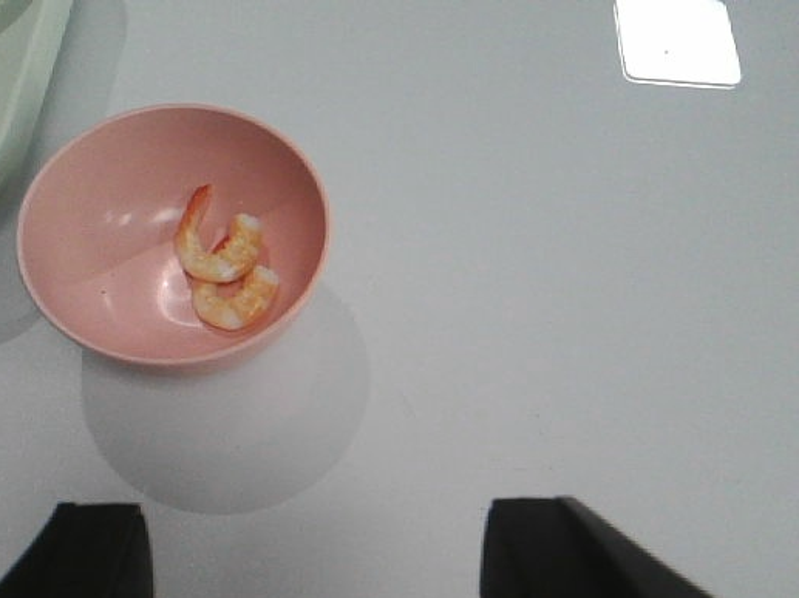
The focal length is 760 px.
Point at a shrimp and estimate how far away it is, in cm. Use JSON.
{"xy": [244, 308], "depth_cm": 36.0}
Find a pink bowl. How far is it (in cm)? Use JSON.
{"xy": [104, 204], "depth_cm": 36.4}
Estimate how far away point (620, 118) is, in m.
0.437
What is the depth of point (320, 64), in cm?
45.1
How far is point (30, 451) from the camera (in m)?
0.347
